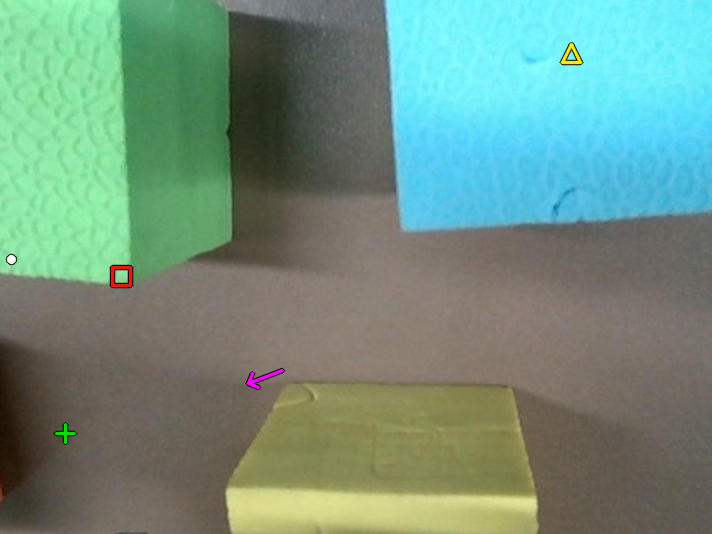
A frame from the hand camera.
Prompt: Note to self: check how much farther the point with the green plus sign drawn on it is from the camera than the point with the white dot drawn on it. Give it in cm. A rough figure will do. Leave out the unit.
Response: 8

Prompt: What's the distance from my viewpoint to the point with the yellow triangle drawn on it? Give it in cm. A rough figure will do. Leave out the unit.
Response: 11

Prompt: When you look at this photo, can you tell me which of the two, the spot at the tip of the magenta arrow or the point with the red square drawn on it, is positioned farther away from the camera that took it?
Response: spot at the tip of the magenta arrow

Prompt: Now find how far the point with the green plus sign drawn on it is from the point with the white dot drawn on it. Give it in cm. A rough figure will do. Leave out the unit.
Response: 10

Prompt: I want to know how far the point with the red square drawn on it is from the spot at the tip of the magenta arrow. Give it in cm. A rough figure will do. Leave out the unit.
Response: 7

